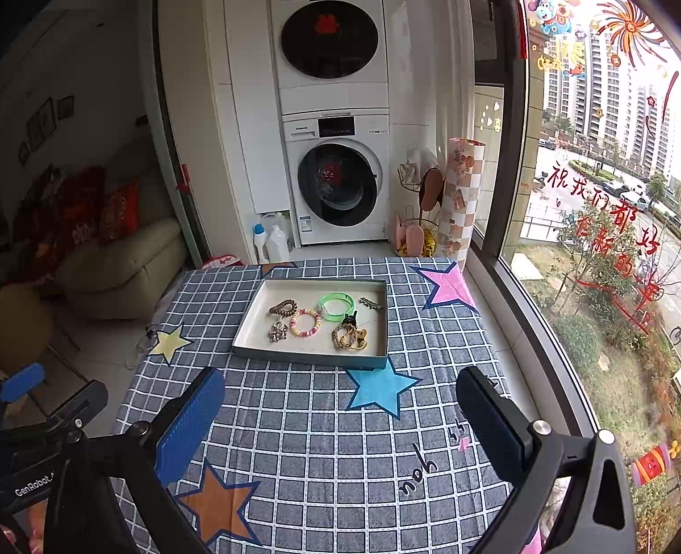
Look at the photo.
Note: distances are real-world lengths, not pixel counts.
measured distance pixel (211,101) to pixel (393,458): 142.2 cm
closer to viewer pixel (320,384) vs pixel (121,317): Pixel (320,384)
spatial distance pixel (476,449) to pixel (128,140): 279.0 cm
estimated depth of pixel (476,449): 32.1 cm
range to pixel (393,458): 33.2 cm
pixel (304,67) distance from pixel (320,384): 145.0 cm
pixel (128,140) depth estimate: 160.3 cm
measured depth of pixel (211,101): 97.6 cm
